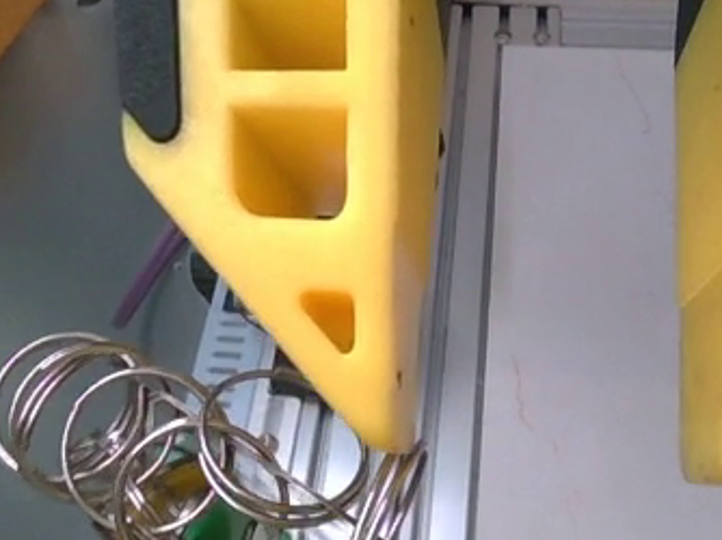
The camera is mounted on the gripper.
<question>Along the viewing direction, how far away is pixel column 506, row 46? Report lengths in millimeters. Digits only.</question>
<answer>650</answer>
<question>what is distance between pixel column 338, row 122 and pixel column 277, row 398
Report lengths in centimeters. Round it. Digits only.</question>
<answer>43</answer>
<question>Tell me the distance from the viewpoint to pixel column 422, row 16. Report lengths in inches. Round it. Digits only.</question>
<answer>3</answer>
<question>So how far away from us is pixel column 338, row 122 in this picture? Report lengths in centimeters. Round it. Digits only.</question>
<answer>8</answer>
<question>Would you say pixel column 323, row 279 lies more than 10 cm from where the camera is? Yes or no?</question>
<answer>no</answer>
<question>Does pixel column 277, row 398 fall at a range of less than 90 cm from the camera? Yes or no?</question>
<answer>yes</answer>
